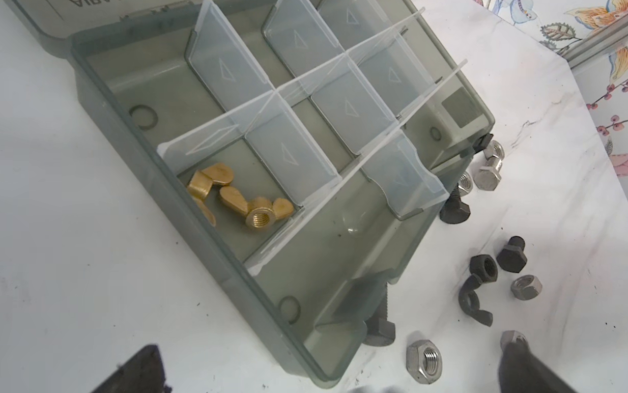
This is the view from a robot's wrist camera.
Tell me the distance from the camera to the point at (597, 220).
Around 19.8 in.

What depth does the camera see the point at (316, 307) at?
Roughly 9.1 in from the viewpoint.

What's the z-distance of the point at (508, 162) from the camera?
The point at (508, 162) sits about 16.7 in away.

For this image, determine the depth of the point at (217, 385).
About 7.5 in.

